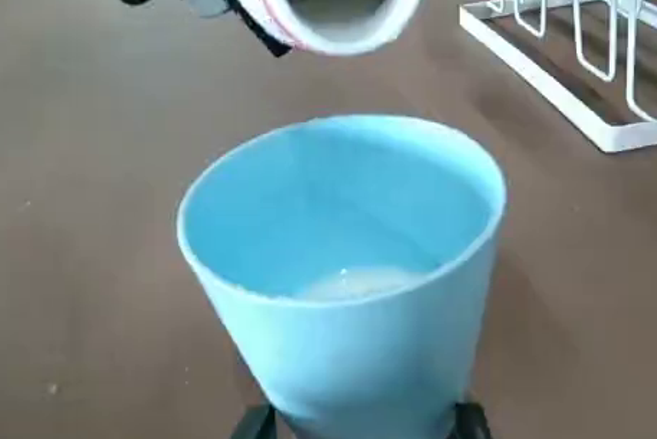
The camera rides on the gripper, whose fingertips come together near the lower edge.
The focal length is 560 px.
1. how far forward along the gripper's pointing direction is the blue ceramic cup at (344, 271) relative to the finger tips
2.2 cm ahead.
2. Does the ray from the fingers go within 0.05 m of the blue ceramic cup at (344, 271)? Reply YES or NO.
YES.
